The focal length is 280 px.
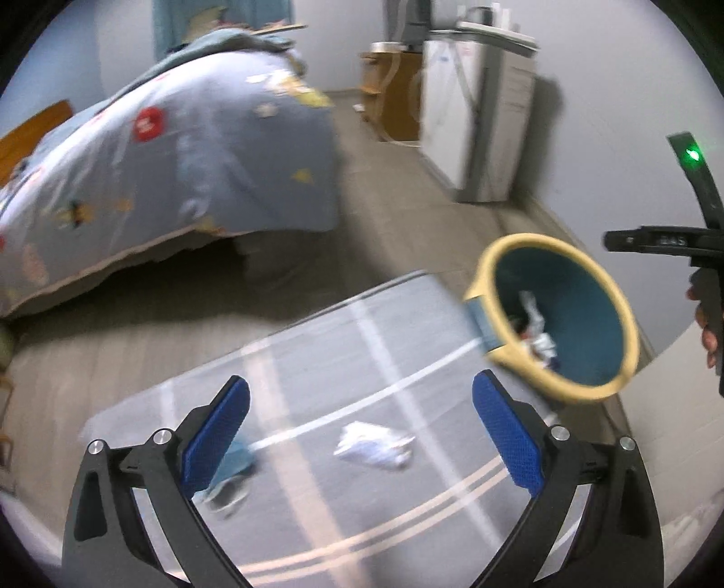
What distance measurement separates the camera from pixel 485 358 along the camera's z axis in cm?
26.4

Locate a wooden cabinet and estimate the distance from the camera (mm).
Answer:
(391, 86), 1046 mm

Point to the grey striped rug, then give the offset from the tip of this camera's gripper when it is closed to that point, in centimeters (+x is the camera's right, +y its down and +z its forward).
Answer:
(316, 353), offset (-4.8, 2.3, 15.6)

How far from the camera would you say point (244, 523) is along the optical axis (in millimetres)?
174

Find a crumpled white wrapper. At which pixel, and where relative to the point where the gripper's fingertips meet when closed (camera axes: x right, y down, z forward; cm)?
(373, 445), offset (0.9, 9.3, 8.9)

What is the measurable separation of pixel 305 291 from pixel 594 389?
0.591 metres

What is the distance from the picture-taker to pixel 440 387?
25.7cm

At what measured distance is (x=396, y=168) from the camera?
1066 mm

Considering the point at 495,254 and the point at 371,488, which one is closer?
the point at 371,488

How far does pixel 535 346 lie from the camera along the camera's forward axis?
0.415 m

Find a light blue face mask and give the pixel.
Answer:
[231, 457]

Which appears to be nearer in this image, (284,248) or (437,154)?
(284,248)

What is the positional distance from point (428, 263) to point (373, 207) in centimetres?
29.4

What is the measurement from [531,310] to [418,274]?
232mm

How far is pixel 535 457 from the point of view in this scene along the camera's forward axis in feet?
0.192

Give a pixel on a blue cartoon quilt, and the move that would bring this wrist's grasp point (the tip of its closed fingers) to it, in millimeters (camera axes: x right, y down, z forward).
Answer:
(158, 153), offset (-379, -304, 231)

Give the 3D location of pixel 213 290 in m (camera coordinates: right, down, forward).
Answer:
(-0.387, -0.021, 0.651)

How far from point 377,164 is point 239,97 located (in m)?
0.820

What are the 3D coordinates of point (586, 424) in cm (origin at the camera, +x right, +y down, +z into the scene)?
(47.4, 26.8, 40.1)

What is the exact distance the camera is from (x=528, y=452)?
0.062 metres

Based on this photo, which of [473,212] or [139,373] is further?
[473,212]

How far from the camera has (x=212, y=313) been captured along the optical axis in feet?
1.990
